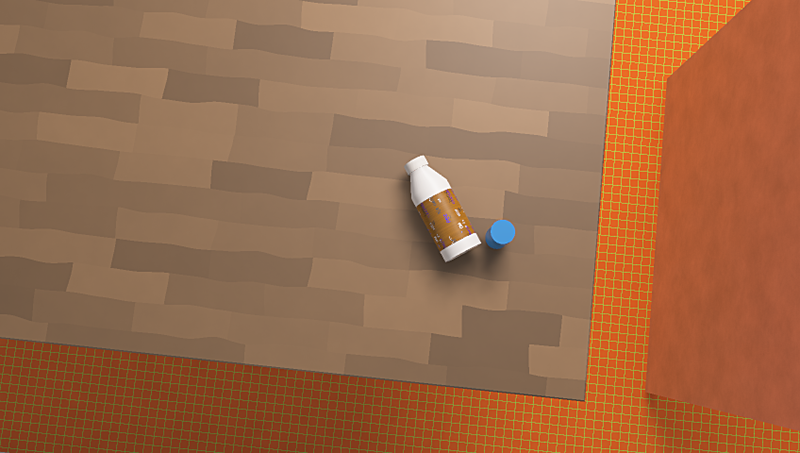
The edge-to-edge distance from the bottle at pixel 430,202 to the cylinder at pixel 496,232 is 1.0 cm.
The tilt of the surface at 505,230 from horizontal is 0°.
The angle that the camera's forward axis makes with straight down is 7°.
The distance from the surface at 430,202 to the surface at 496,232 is 9.2 cm.
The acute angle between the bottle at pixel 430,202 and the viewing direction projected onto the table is 29°.
